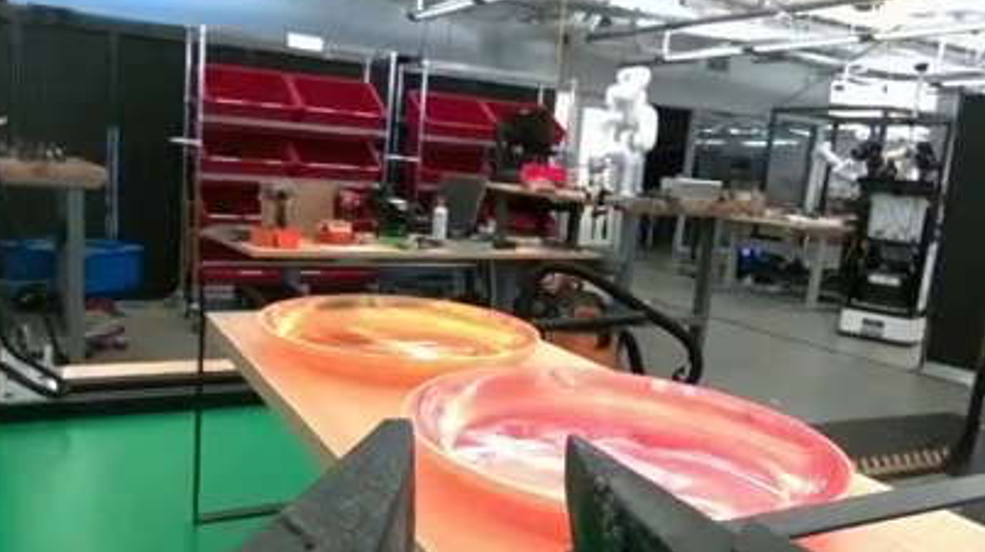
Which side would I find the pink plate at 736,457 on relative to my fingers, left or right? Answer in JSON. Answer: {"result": "right"}
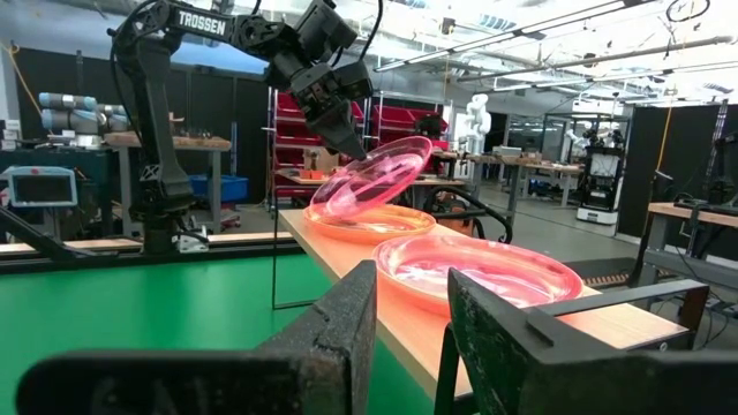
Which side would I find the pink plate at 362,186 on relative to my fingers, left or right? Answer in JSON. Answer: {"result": "left"}
